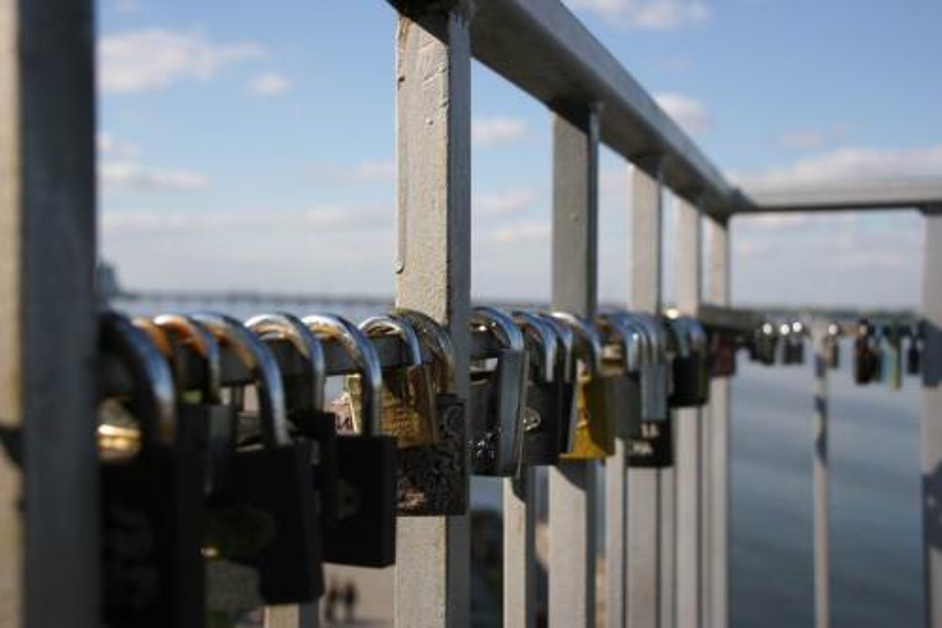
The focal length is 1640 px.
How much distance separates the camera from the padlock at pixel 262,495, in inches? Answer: 20.3 inches
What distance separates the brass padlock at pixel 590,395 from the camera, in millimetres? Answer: 825 millimetres
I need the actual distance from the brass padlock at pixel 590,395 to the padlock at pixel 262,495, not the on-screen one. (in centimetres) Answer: 33.3 centimetres
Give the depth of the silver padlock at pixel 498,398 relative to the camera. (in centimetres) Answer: 69.4 centimetres
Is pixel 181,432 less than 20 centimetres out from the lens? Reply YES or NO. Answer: NO
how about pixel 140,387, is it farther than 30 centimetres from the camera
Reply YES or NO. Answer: YES
